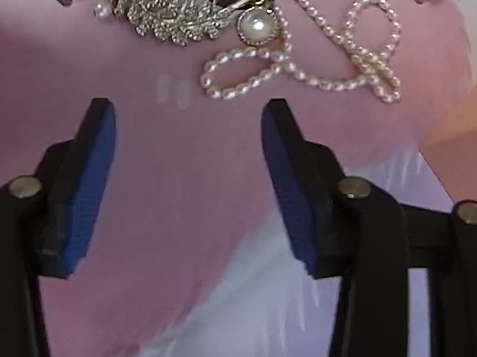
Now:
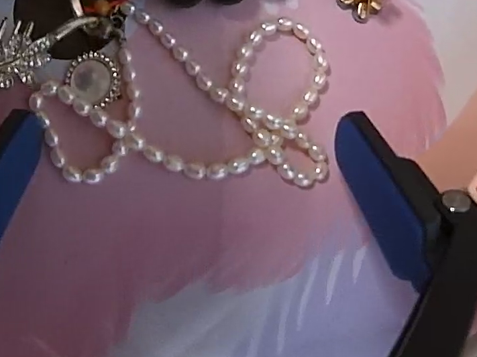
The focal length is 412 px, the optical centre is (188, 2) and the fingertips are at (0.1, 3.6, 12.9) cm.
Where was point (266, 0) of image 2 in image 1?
out of view
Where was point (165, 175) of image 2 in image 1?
[303, 88]
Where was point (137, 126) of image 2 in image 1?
[290, 56]
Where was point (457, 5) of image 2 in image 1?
out of view
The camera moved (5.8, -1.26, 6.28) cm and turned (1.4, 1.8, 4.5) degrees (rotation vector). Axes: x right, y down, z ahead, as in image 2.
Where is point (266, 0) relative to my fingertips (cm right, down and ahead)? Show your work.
Same point in image 1: out of view, so can't triangulate
Depth: about 15.2 cm
Right of the camera = (x - centre x) * depth / focal length = (266 - 188) * 15.2 / 412 = 2.9 cm
Down from the camera = (y - centre y) * depth / focal length = (0 - 2) * 15.2 / 412 = -0.1 cm
Offset = (right, down, depth) - fingertips = (2.9, -0.1, 15.2) - (0.1, 3.6, 12.9) = (2.8, -3.7, 2.3) cm
Would closing now pinch that exact spot? no
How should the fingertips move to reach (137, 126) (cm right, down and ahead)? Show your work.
Same point in image 1: (290, 56)
Lens distortion: small
Without the rotation = (290, 56) rotated by (-1.4, -1.8, -4.5) degrees = (281, 58)
Parallax in x = 281 - 137 = 144 px
Pixels from centre = 281 - 188 = 93 px
Depth = (focal length * move right - pixels from centre * move ahead) / parallax = (412 * 5.8 - 93 * 6.28) / 144 = (2389.6 - 584.04) / 144 = 1805.56 / 144 = 12.5 cm
Right of the camera: about -1.6 cm
Down from the camera: about 4.0 cm
Offset = (right, down, depth) - fingertips = (-1.6, 4.0, 12.5) - (0.1, 3.6, 12.9) = (-1.7, 0.4, -0.4) cm
Would closing now pinch that exact spot? yes
